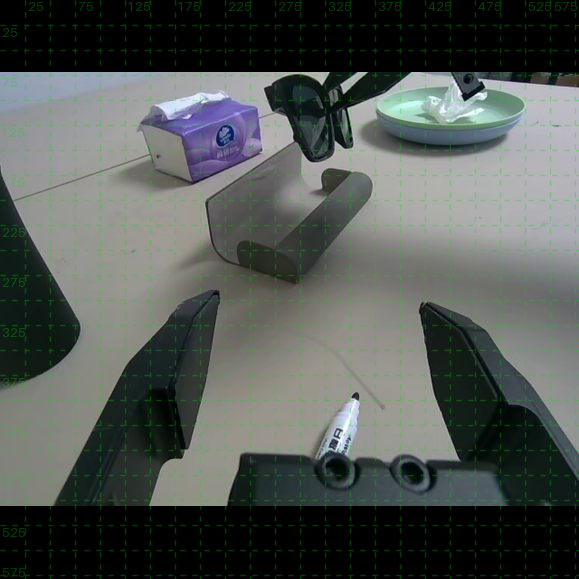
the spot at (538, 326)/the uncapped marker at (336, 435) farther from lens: the spot at (538, 326)
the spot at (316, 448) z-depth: 189 millimetres
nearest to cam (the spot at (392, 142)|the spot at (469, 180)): the spot at (469, 180)
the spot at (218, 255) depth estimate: 320 millimetres
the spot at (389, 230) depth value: 336 millimetres
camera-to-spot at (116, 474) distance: 63 millimetres
